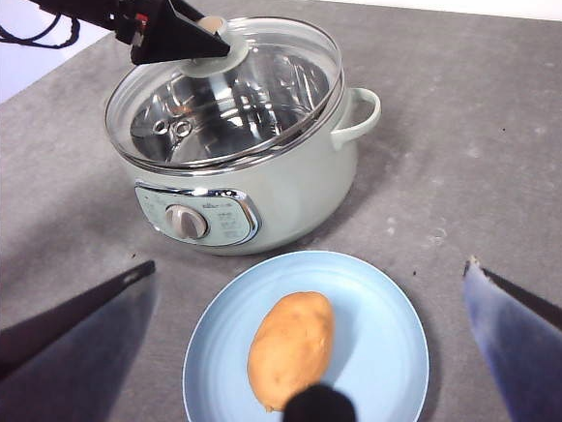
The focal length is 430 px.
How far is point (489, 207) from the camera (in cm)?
45.9
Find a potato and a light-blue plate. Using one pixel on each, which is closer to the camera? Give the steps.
Potato: pixel (290, 349), depth ≈ 32.5 cm
Light-blue plate: pixel (378, 368), depth ≈ 36.0 cm
Comparison: 32.5 < 36.0
Closer: potato
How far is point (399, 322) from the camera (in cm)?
37.9
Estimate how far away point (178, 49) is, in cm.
41.3
